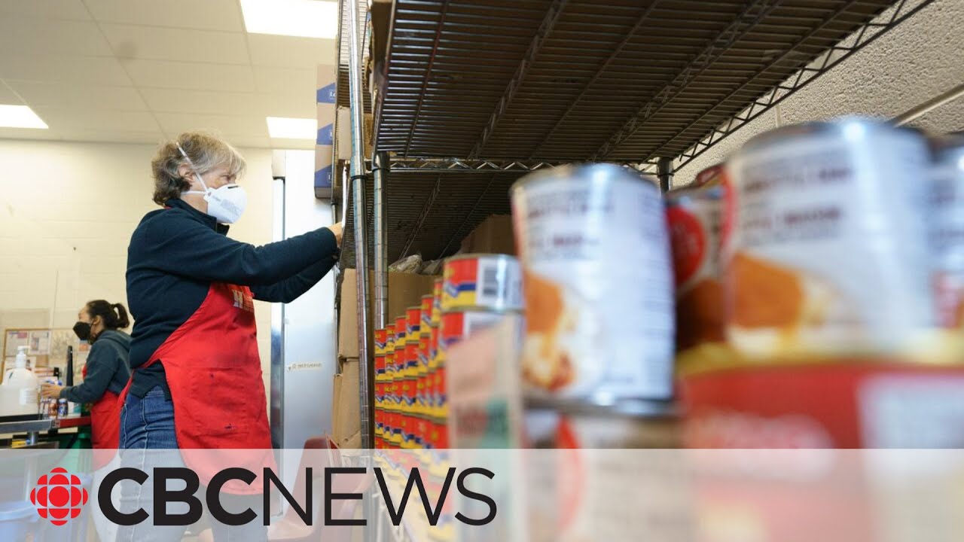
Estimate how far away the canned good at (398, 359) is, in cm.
122.8
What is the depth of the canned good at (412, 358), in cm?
110.1
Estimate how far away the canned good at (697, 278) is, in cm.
54.2
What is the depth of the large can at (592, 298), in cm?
46.5
